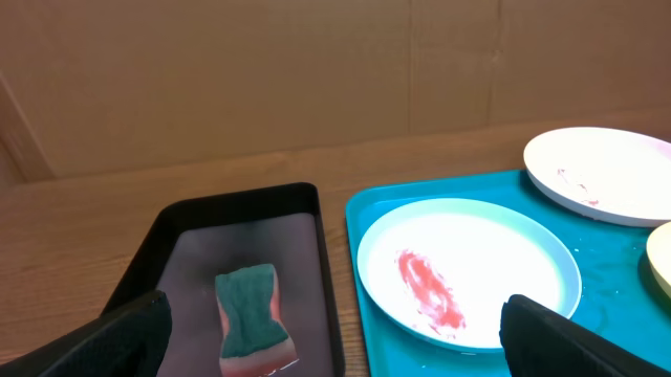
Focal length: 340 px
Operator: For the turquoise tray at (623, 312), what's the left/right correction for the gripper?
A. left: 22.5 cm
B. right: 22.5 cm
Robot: B.
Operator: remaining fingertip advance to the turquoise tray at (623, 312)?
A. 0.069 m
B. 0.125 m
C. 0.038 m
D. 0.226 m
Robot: B.
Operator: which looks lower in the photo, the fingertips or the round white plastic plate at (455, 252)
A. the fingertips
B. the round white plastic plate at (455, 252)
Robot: A.
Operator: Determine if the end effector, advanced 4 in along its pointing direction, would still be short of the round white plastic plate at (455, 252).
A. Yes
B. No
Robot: A.
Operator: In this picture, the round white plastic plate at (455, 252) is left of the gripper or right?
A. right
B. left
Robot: A.
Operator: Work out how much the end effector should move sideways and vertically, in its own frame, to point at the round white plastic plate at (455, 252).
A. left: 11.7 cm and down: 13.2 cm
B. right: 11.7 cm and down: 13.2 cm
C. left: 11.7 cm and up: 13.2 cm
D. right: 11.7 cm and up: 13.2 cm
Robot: B.
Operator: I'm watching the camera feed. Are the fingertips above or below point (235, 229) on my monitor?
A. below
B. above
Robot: A.
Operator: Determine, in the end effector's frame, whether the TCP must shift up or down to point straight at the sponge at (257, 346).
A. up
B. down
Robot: B.
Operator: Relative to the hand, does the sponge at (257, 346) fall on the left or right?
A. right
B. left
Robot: B.
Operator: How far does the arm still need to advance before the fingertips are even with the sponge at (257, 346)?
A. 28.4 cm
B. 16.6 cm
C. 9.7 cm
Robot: C.
